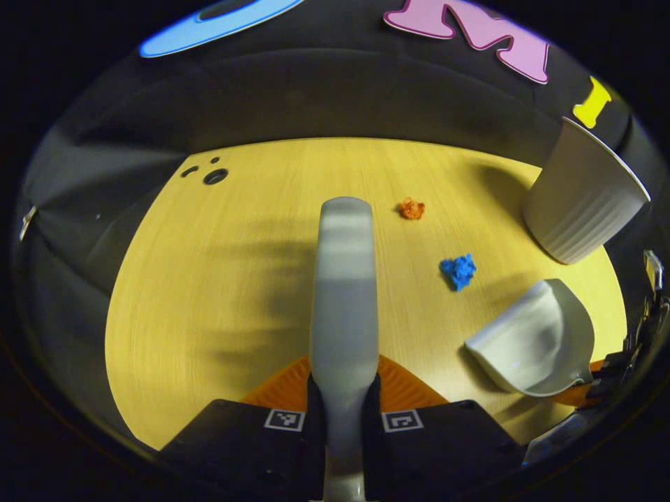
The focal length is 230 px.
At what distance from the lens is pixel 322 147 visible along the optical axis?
1.461ft

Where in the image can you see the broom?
(345, 279)

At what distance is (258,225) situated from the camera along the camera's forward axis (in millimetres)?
313

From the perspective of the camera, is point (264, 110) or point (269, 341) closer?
point (269, 341)

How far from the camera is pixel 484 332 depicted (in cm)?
19.8

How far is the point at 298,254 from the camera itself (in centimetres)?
28.2

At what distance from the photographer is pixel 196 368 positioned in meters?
0.191

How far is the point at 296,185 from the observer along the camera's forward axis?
1.198 ft

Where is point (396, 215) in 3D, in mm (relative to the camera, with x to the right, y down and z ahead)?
(91, -61, 320)

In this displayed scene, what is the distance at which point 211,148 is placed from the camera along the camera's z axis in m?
0.461

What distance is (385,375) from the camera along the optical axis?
102mm

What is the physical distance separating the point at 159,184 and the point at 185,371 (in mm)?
581

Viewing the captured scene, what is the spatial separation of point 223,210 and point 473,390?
461 mm

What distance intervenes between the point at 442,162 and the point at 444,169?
3.0 centimetres

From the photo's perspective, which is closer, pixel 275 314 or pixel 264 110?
pixel 275 314

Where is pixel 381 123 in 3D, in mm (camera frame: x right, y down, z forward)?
(97, -314, 400)

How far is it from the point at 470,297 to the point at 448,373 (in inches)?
4.38

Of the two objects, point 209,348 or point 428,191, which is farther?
point 428,191

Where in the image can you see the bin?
(582, 196)
